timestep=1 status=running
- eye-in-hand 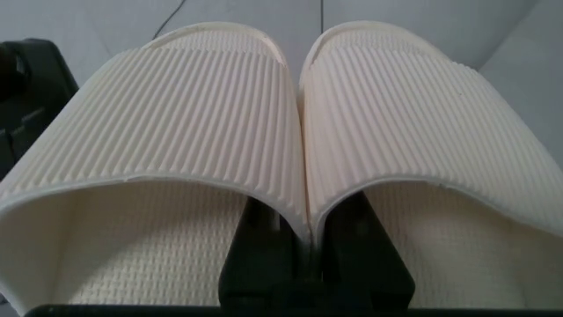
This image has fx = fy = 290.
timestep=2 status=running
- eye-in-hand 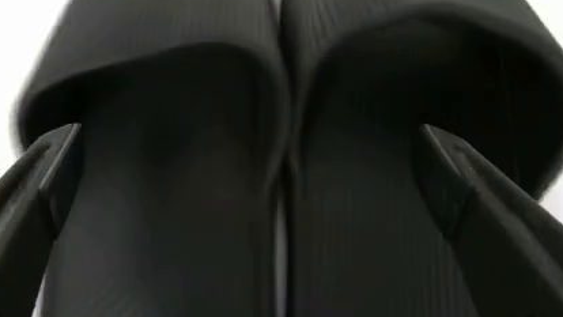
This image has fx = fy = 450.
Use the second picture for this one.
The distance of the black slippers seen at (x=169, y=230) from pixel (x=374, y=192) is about 0.072 m.
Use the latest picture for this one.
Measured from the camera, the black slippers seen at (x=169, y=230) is 0.149 m away.
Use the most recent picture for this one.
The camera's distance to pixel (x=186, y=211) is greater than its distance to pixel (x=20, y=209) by 0.072 m.
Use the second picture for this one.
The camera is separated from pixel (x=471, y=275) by 0.102 m.
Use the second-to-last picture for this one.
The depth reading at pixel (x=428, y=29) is 0.275 m.
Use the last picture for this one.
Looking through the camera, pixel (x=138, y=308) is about 0.139 m away.
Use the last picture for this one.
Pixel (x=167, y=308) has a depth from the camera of 0.140 m.
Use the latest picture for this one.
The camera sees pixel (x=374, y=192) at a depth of 0.160 m.
